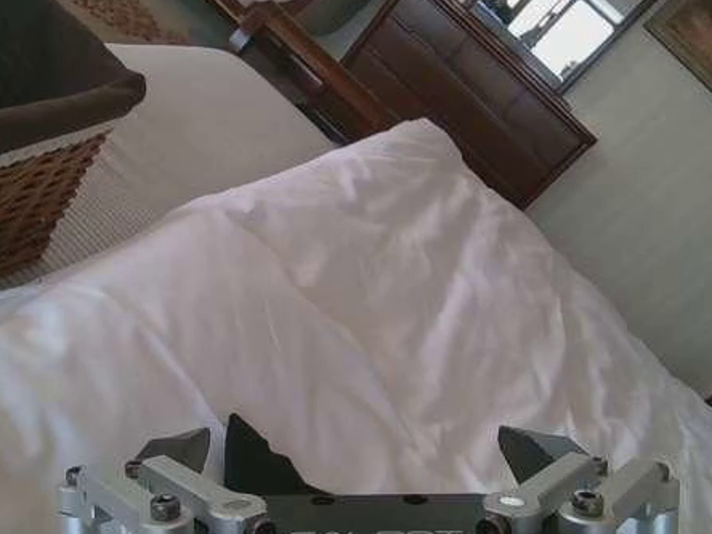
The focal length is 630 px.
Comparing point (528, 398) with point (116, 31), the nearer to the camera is point (528, 398).
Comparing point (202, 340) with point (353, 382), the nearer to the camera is point (202, 340).
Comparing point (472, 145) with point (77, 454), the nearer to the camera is point (77, 454).
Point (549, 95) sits 295.3 cm from the camera.
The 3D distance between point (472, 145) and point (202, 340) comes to 284.5 cm.
